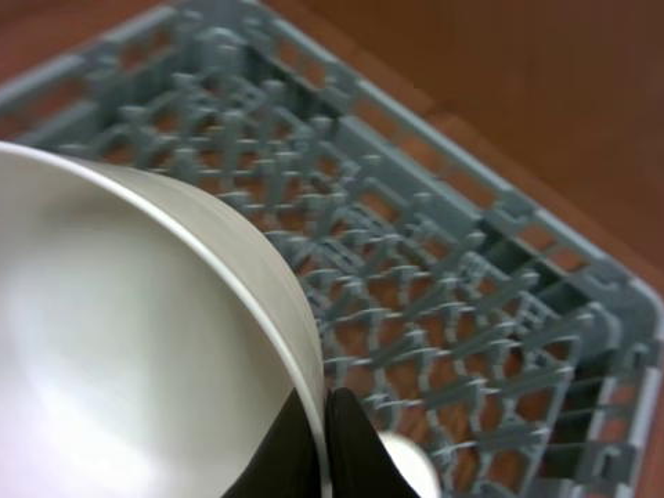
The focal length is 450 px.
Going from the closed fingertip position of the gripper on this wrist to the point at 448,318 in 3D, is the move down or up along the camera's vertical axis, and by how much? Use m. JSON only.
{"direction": "down", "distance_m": 0.027}

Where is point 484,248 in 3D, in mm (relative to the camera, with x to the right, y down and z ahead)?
(143, -1, 424)

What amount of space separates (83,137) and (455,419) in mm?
387

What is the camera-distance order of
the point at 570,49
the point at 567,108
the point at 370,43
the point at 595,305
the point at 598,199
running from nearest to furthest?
the point at 595,305, the point at 570,49, the point at 567,108, the point at 598,199, the point at 370,43

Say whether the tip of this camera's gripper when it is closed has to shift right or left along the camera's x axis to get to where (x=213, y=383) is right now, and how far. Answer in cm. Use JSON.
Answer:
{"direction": "left", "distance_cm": 3.3}

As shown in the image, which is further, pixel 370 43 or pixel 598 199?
pixel 370 43

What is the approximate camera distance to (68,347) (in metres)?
0.135

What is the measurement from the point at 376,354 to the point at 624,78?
35.0 cm

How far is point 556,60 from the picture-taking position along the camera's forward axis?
0.450m

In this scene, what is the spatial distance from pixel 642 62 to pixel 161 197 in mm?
482

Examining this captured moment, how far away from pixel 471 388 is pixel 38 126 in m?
0.398

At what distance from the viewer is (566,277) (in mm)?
401

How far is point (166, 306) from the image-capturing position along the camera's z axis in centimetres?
13.3

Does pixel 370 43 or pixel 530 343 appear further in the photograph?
pixel 370 43

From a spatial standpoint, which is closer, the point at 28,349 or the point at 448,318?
the point at 28,349

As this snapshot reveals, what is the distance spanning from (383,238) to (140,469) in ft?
1.016

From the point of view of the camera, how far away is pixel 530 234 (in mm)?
395

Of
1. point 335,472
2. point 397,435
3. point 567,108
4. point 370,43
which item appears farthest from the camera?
point 370,43

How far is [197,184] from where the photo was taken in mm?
407

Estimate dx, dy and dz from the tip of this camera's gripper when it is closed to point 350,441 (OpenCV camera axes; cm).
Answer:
(0.5, -0.5, -2.6)

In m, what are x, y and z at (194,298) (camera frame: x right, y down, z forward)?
(-0.041, 0.015, 0.132)

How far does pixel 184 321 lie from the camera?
134 mm

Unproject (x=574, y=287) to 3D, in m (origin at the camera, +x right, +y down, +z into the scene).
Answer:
(0.215, 0.034, 0.402)

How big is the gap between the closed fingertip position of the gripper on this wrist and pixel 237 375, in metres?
0.045

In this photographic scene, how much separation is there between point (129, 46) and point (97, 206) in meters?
0.303

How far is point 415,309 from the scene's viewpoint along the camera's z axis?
391mm

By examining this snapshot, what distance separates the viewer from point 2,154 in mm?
84
